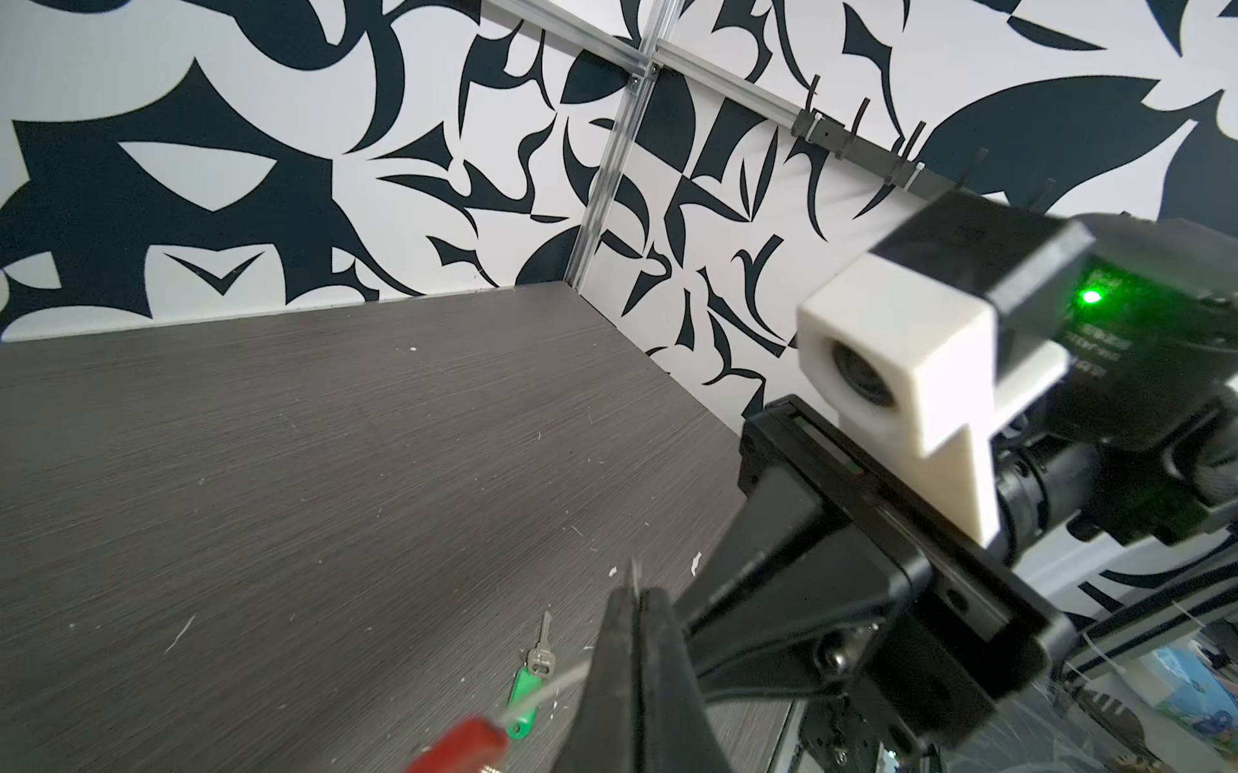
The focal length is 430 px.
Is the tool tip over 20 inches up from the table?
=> No
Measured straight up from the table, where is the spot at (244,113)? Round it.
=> It's 8 inches up.
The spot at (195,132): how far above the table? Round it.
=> Its height is 7 inches.
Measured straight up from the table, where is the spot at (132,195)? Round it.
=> Its height is 5 inches.
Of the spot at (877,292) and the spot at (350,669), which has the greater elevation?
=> It's the spot at (877,292).
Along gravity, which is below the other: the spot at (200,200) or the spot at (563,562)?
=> The spot at (563,562) is lower.
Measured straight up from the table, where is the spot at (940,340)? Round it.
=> It's 15 inches up.
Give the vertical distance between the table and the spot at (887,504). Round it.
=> It's 13 inches up.
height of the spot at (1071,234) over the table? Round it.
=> It's 16 inches up.
